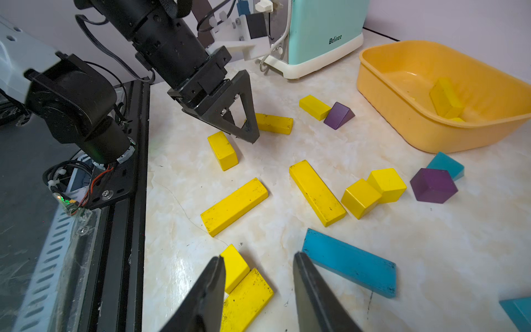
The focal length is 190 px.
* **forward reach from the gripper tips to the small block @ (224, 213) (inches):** 4.9
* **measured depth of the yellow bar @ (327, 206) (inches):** 9.2
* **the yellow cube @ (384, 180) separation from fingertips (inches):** 8.3
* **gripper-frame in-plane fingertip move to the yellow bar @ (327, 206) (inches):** 3.3 right, 2.6 down
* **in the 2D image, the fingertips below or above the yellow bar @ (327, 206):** below
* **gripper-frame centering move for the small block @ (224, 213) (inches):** 1.8 left, 3.1 down
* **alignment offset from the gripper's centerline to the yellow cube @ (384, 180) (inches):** 6.1 right, 1.5 down
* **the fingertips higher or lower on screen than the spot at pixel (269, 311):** higher
